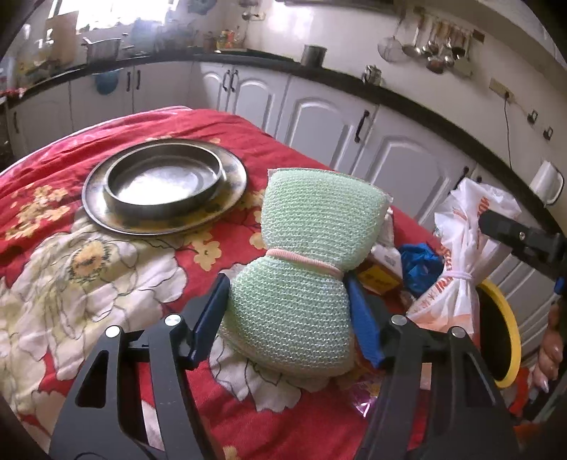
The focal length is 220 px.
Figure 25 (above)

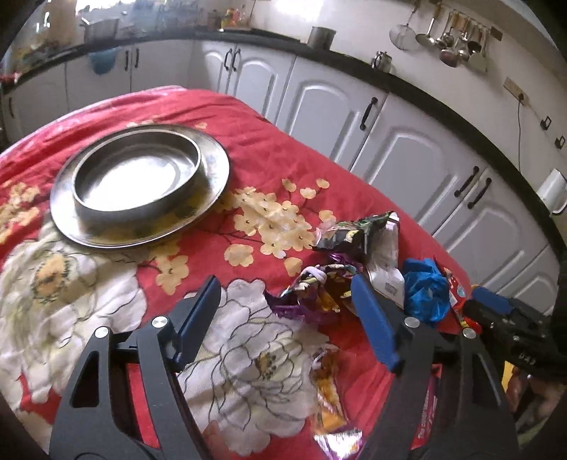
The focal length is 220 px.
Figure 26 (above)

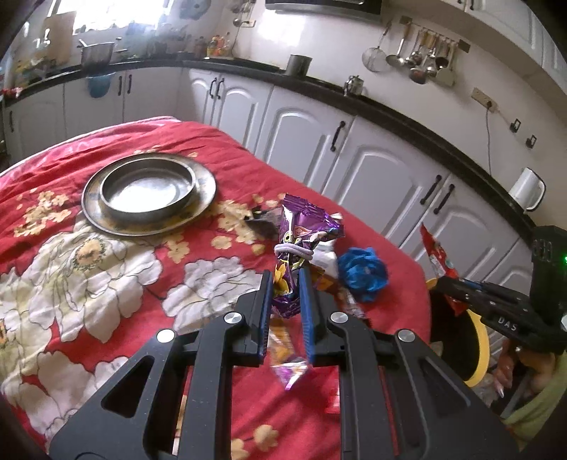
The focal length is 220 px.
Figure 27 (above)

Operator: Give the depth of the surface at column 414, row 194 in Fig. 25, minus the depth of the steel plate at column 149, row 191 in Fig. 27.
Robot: 41.4 centimeters
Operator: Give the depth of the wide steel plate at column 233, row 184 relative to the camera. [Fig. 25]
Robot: about 23.7 centimeters
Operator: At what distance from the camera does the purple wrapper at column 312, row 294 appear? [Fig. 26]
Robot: about 13.7 centimeters
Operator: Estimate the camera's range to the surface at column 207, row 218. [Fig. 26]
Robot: about 17.4 centimeters
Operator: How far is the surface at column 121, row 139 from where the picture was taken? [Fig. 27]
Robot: about 35.0 centimeters
